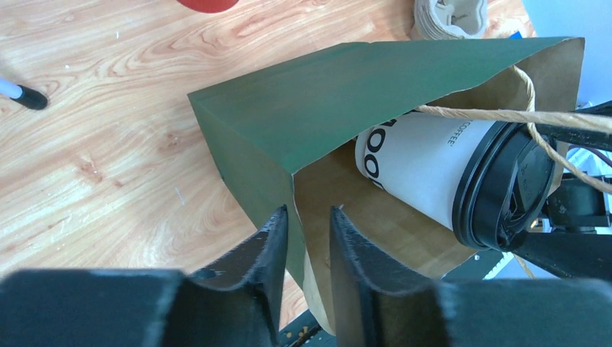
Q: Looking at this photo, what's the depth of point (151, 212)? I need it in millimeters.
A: 359 millimeters.
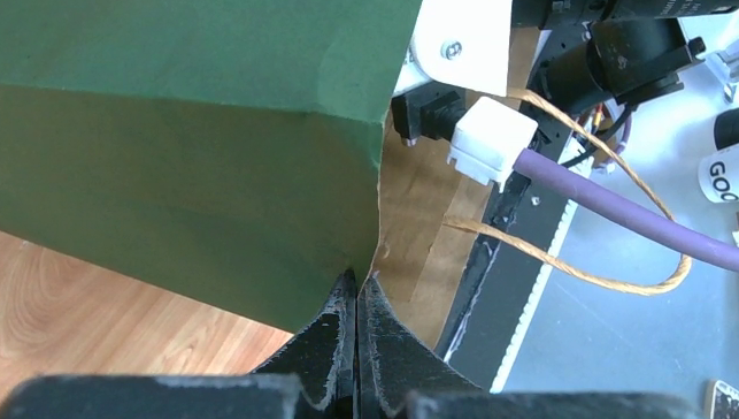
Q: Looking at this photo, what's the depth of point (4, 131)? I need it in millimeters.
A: 155 millimeters.
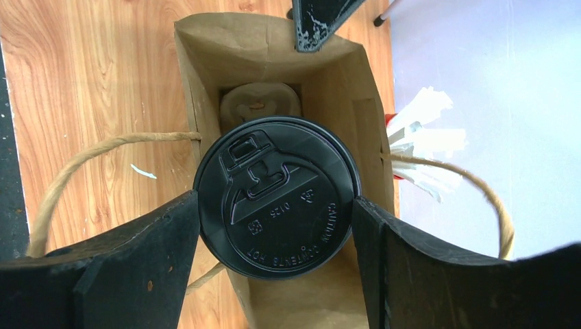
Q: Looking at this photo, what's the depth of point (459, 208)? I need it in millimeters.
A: 649 millimeters.
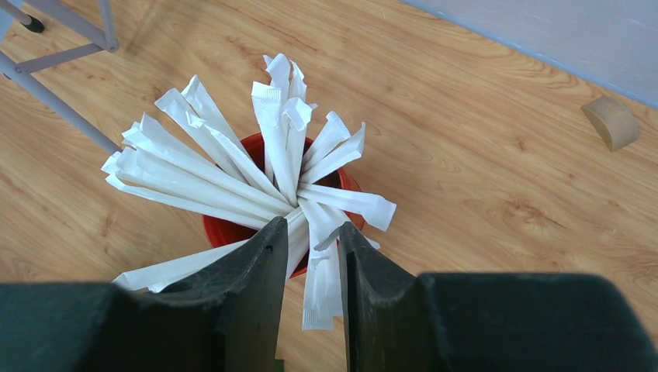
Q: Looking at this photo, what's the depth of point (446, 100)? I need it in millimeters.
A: 364 millimeters.
